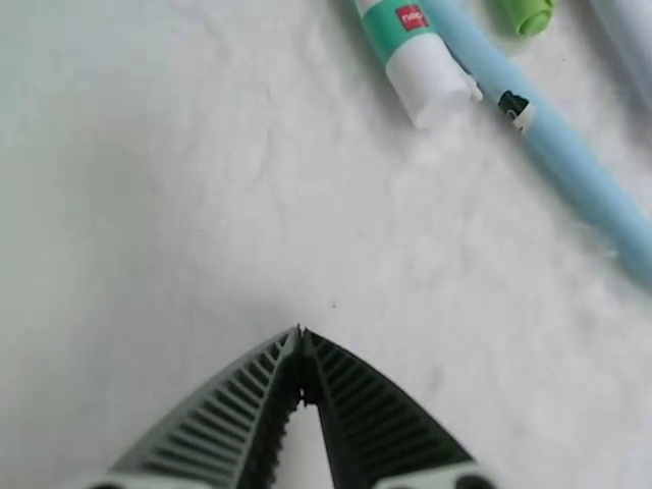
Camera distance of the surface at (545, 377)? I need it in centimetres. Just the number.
13.3
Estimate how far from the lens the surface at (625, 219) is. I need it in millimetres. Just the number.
131
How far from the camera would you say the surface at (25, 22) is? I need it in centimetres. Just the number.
16.4
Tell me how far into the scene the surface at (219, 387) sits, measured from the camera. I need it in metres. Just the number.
0.102
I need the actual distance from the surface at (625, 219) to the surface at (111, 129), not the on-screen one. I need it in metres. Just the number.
0.160
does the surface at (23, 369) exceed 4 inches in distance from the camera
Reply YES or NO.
YES
